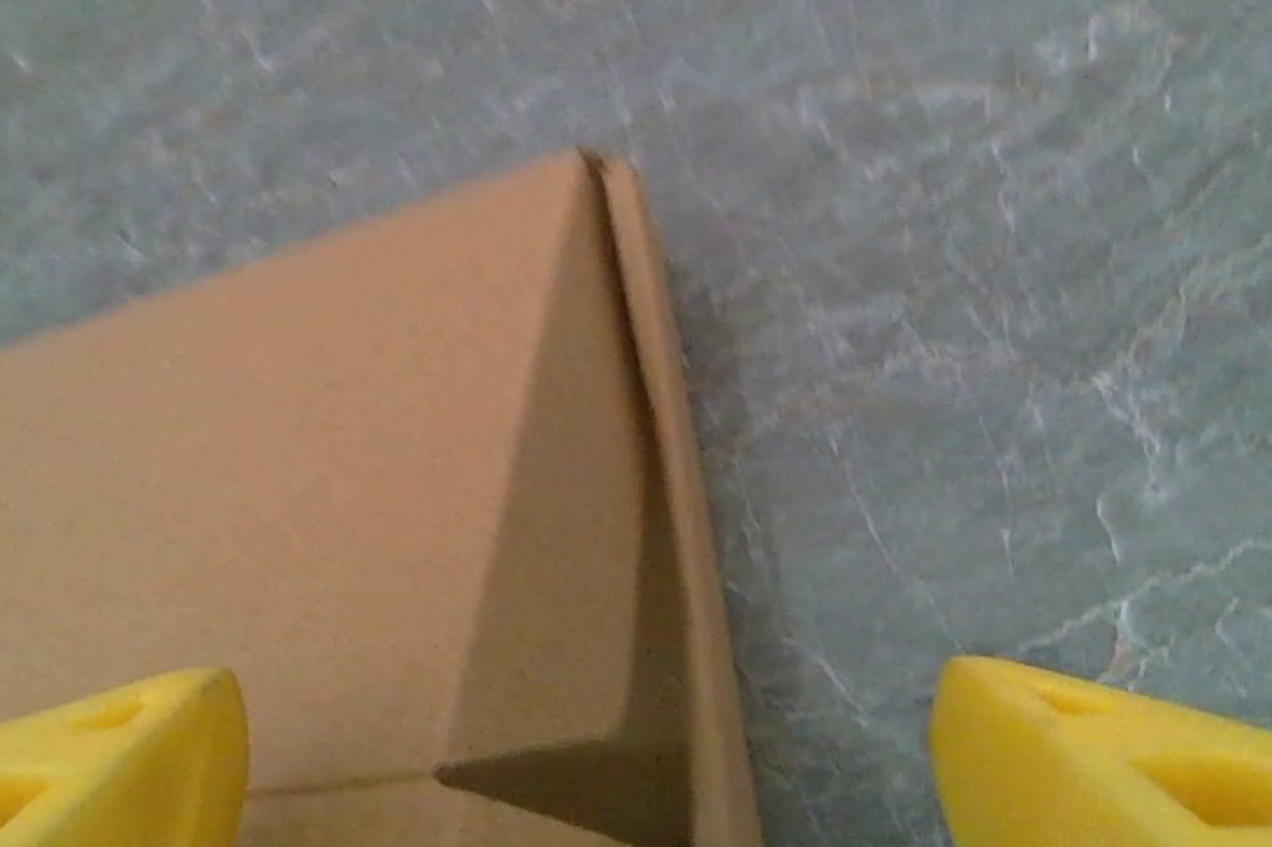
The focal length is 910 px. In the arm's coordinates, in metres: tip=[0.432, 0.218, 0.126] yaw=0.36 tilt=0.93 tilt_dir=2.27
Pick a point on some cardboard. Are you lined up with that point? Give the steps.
Cardboard: pixel (372, 472)
Going straight down, the gripper lands at: (795, 724)
Gap right in the picture: about -0.045 m
Gap up in the picture: about 0.035 m
Picture right, in the arm's axes = (cos(yaw), sin(yaw)) = (cos(0.36), sin(0.36)) = (0.936, 0.352)
Picture up, in the arm's axes = (-sin(yaw), cos(yaw)) = (-0.352, 0.936)
Move = gap right * picture right + gap up * picture up = -0.045 * (0.936, 0.352) + 0.035 * (-0.352, 0.936) = (-0.054, 0.017) m
Target = tip + move = (0.432, 0.218) + (-0.054, 0.017) = (0.378, 0.235) m
Distance to move = sqrt((-0.054)^2 + 0.017^2) = 0.057 m
Lined up (within 0.02 m)? 0.057 >= 0.02, so no
